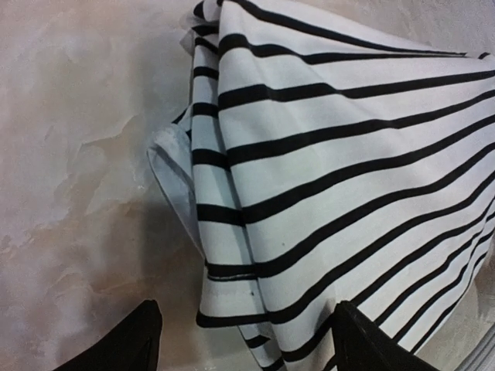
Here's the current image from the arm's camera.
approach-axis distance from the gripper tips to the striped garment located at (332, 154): 3.9cm
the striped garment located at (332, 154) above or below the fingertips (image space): above
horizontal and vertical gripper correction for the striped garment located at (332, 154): 3.6cm to the right, 5.2cm up
